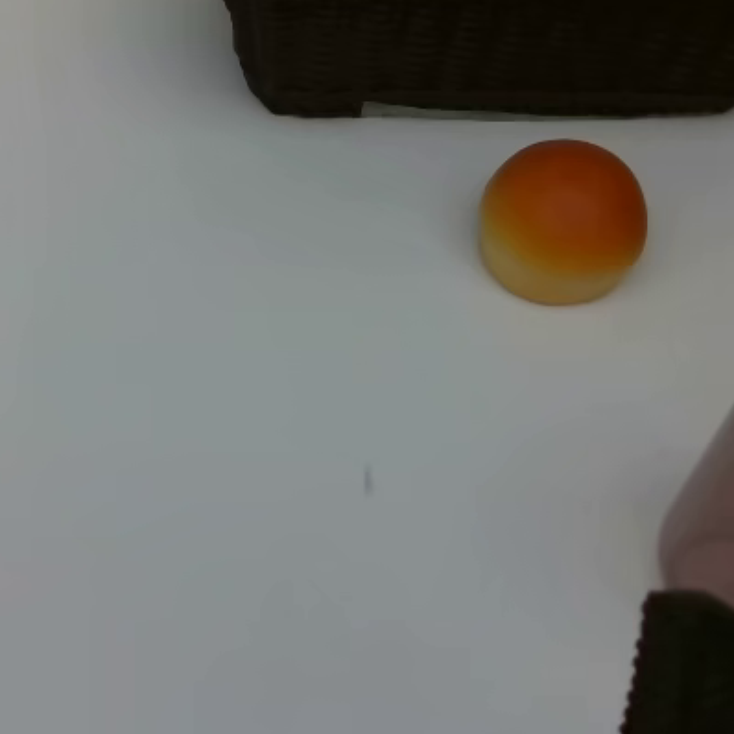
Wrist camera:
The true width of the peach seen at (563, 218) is 6.5 centimeters.
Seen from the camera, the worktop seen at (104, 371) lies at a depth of 44.3 centimeters.
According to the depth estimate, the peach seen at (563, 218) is 44.0 centimeters from the camera.
